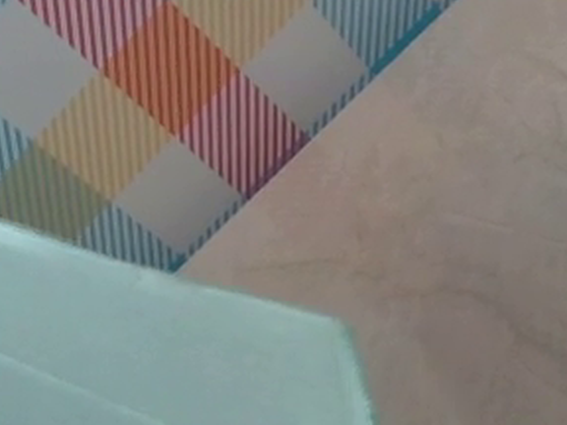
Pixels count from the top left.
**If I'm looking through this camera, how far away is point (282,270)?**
58.6 centimetres

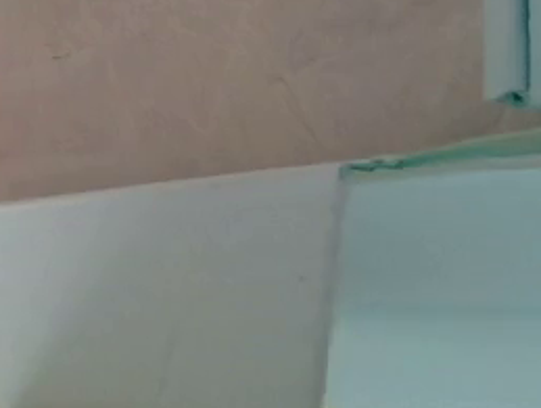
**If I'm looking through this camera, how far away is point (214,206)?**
8.7 centimetres

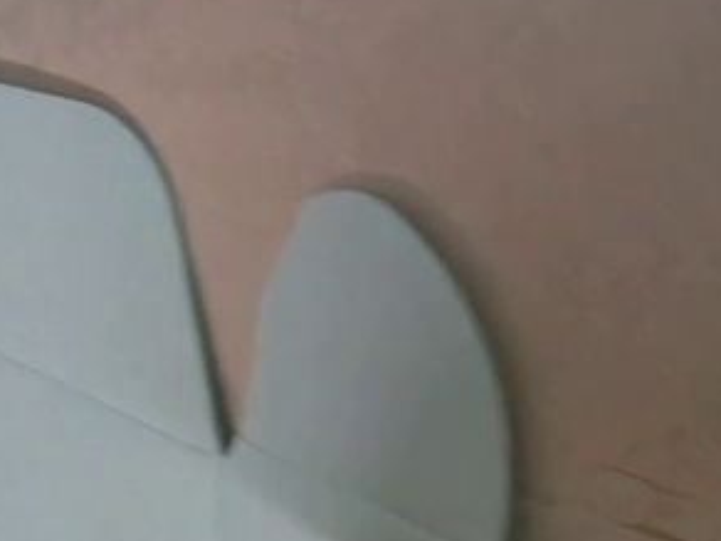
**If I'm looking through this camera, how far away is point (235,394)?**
11.8 centimetres

